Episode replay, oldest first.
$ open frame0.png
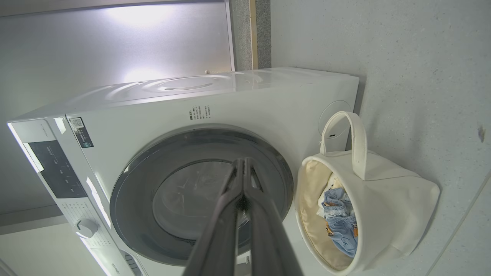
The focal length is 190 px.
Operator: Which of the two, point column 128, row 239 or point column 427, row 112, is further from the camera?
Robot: point column 128, row 239
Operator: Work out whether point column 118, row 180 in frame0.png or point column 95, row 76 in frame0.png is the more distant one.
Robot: point column 95, row 76 in frame0.png
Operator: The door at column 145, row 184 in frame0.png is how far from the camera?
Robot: 45.0 centimetres
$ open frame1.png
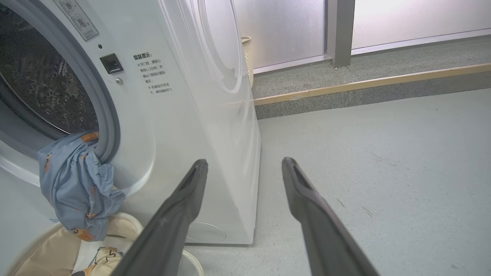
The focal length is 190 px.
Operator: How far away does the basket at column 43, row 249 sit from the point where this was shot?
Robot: 38.3 centimetres
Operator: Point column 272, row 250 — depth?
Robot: 45.9 centimetres
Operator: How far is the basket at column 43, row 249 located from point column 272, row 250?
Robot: 51.2 centimetres
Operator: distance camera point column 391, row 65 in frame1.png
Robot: 89.2 centimetres
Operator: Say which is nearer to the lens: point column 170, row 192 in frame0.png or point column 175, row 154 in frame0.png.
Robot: point column 175, row 154 in frame0.png
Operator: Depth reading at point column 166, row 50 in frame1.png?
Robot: 19.9 centimetres
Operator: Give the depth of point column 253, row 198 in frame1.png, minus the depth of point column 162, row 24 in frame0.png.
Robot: -63.0 centimetres
